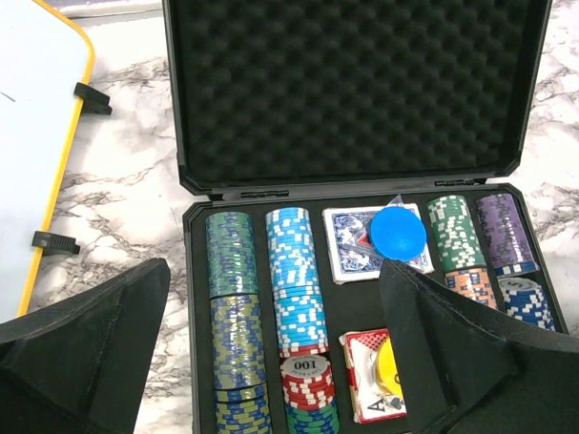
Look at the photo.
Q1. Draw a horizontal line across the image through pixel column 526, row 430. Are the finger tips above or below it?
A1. Above

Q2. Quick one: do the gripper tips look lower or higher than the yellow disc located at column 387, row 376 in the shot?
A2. Higher

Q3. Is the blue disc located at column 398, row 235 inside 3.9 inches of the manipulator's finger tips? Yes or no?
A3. No

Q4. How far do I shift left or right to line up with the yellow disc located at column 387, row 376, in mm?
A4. 79 millimeters right

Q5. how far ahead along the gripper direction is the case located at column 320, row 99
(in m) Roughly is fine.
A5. 0.22 meters

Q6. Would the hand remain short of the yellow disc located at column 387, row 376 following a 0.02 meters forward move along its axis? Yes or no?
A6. No

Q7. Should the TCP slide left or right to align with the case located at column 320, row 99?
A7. Right

